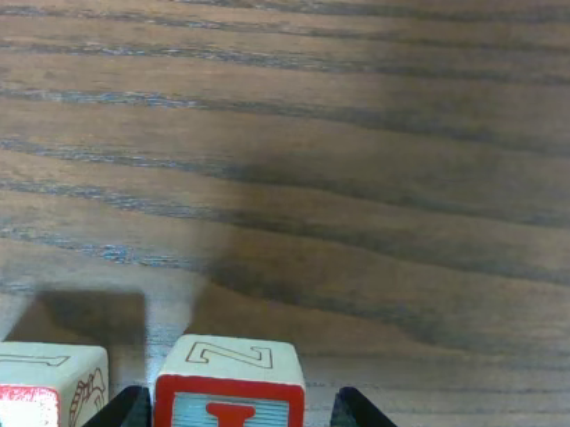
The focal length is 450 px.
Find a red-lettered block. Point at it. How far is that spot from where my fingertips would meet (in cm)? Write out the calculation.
Where the fingertips would meet: pixel (231, 411), depth ≈ 9.5 cm
Red-lettered block: pixel (228, 415), depth ≈ 8.4 cm
Forward = object depth − fingertip depth = 8.4 − 9.5 = -1.1 cm
Right of the fingertips ≈ 0.0 cm
Down from the fingertips ≈ -0.3 cm
Distance = √(forward² + right² + down²) = √((-1.1)² + 0.0² + (-0.3)²) = 1.1 cm
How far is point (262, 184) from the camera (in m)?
0.115
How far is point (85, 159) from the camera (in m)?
0.116
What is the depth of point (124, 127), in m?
0.115
